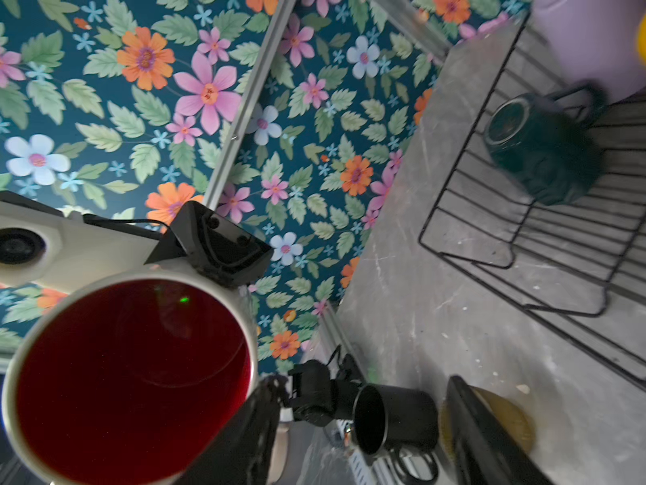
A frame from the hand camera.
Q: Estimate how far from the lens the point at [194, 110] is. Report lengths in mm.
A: ~629 mm
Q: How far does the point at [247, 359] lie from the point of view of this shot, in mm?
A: ~158 mm
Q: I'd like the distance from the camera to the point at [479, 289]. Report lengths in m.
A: ~0.374 m
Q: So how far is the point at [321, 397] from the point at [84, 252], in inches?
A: ~15.8 in
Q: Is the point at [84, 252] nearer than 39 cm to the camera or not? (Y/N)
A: Y
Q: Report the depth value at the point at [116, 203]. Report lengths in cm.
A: ~64.8 cm
